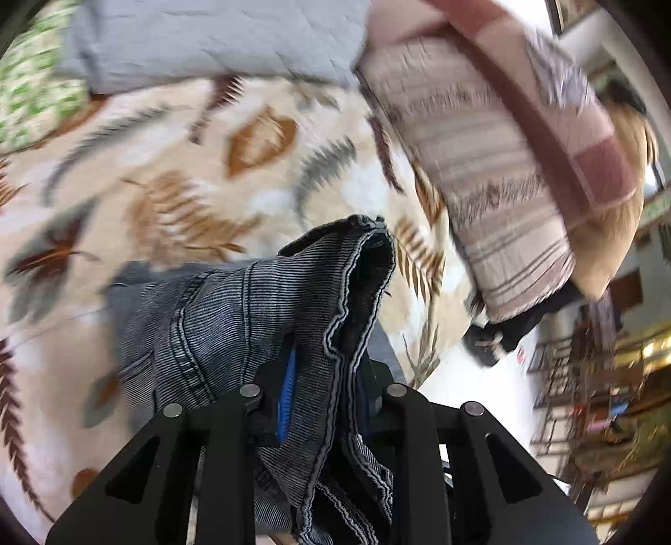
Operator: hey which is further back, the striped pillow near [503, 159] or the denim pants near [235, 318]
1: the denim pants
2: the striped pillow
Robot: 2
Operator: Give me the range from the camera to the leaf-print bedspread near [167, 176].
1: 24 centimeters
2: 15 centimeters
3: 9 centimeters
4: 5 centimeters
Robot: 1
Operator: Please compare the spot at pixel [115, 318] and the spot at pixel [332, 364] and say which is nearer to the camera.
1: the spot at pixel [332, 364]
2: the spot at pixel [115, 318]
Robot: 1
